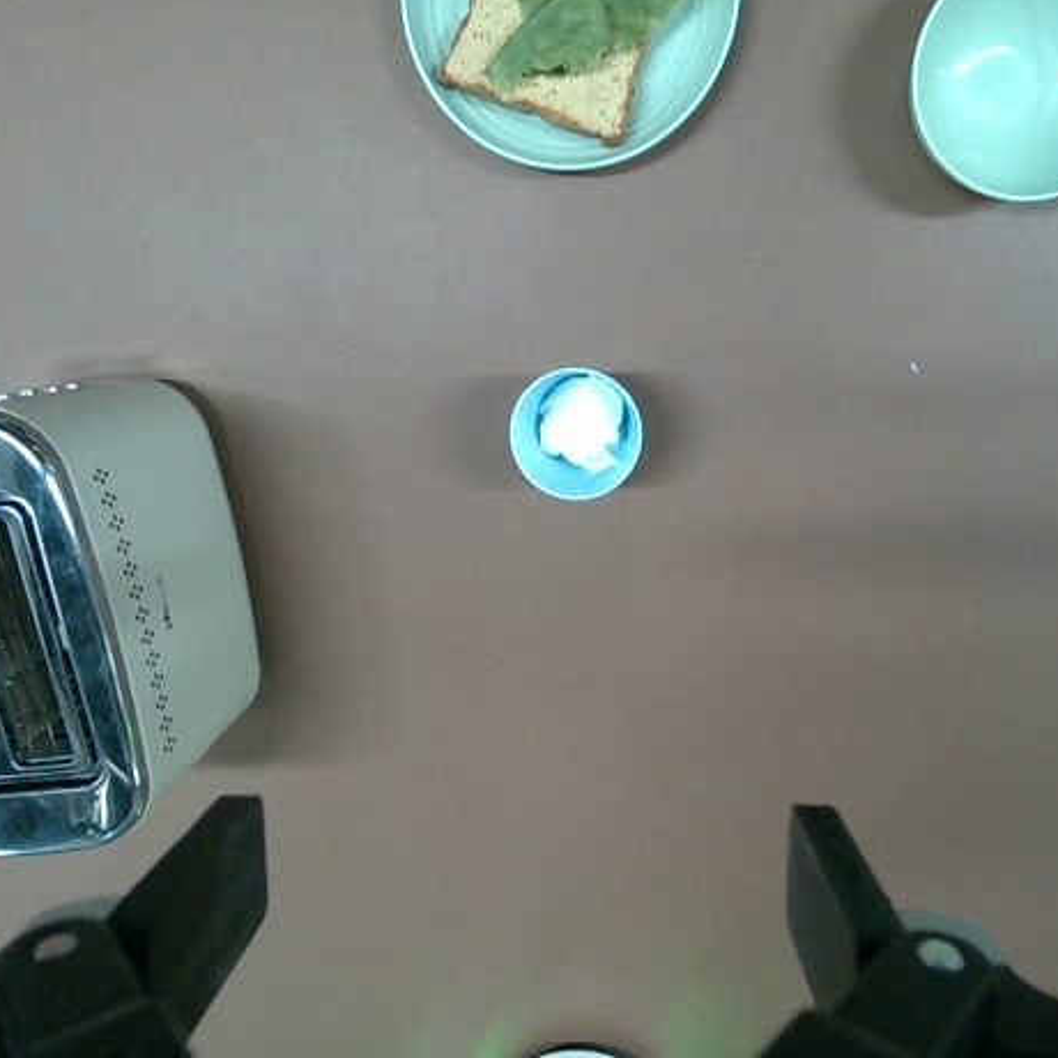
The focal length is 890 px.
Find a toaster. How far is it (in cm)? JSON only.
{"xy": [63, 516], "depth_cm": 44.7}
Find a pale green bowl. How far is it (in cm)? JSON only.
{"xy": [1045, 47], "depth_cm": 51.7}
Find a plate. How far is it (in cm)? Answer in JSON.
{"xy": [686, 51], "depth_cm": 52.9}
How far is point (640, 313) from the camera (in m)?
0.578
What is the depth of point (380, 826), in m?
0.677
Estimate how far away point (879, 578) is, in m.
0.608
